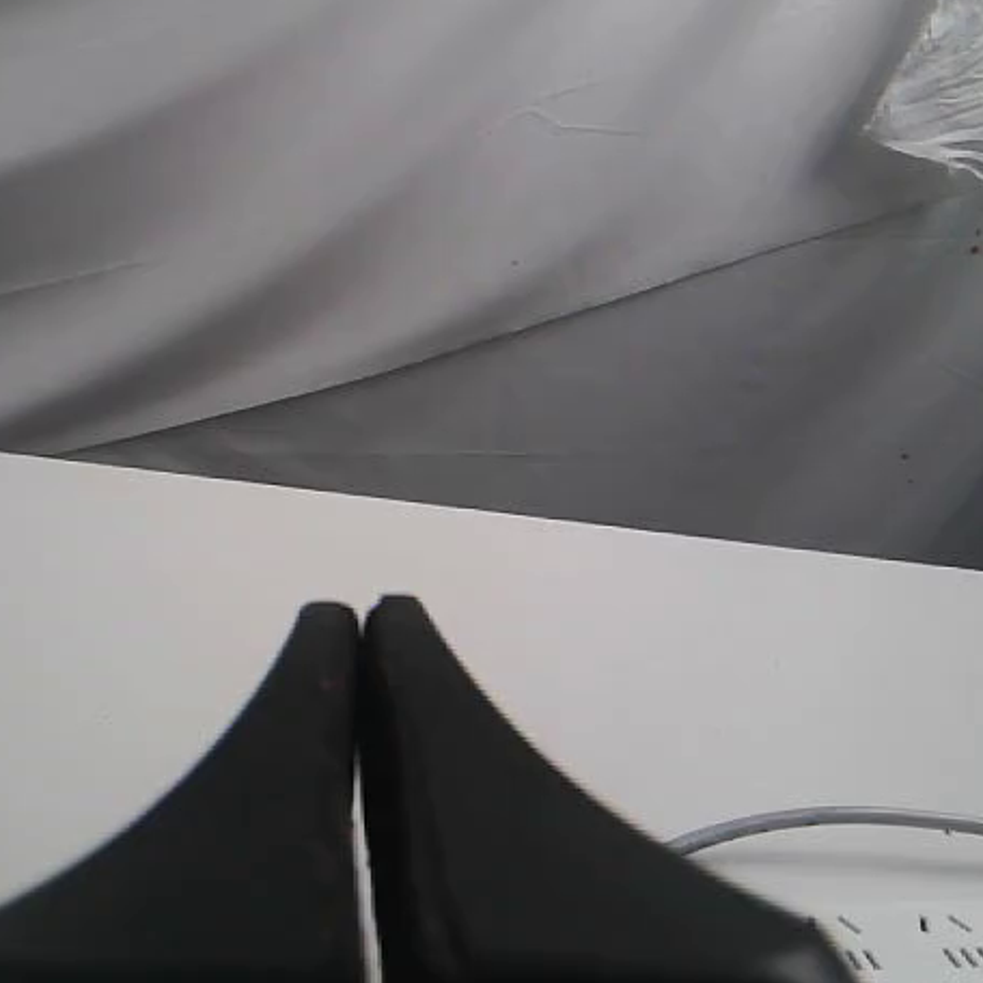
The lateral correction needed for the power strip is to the right.
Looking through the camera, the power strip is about 34.8 centimetres away.
